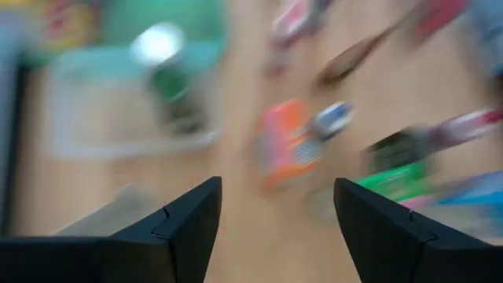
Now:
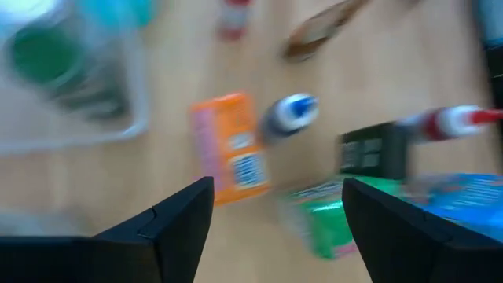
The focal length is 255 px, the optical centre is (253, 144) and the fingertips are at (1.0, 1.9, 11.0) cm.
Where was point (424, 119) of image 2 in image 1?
[438, 126]
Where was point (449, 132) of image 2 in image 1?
[460, 135]
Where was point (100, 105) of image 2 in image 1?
[188, 119]
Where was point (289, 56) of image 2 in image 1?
[323, 85]
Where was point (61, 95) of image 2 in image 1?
[172, 107]
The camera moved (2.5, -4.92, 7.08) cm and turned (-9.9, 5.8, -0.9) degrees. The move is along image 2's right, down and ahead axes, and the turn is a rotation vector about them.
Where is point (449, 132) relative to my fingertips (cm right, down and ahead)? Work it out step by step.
Same point in image 1: (460, 135)
Lens distortion: small
With the camera's turn undone = (460, 135) rotated by (9.9, -5.8, 0.9) degrees = (424, 95)
Disparity in y = 95 - 132 = -37 px
Pixels from centre = 95 - 144 = -49 px
Depth = (focal length × move down - pixels from centre × move ahead) / disparity = (255 × (-4.92) - (-49) × 7.08) / (-37) = (-1254.6 - (-346.92)) / (-37) = -907.68 / (-37) = 24.5 cm
Right of the camera ≈ 19.0 cm
Down from the camera ≈ -1.1 cm
Offset = (right, down, depth) - fingertips = (19.0, -1.1, 24.5) - (1.0, 1.9, 11.0) = (18.0, -3.0, 13.5) cm
Would closing now pinch that exact spot? no
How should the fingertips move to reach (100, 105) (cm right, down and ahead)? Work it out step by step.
Same point in image 1: (188, 119)
Lens distortion: small
With the camera's turn undone = (188, 119) rotated by (9.9, -5.8, 0.9) degrees = (158, 70)
Disparity in x = 158 - 100 = 58 px
Pixels from centre = 158 - 253 = -95 px
Depth = (focal length × move right - pixels from centre × move ahead) / disparity = (255 × 2.5 - (-95) × 7.08) / 58 = (637.5 - (-672.6)) / 58 = 1310.1 / 58 = 22.6 cm
Right of the camera ≈ -13.8 cm
Down from the camera ≈ -3.4 cm
Offset = (right, down, depth) - fingertips = (-13.8, -3.4, 22.6) - (1.0, 1.9, 11.0) = (-14.8, -5.3, 11.6) cm
Would closing now pinch that exact spot? no
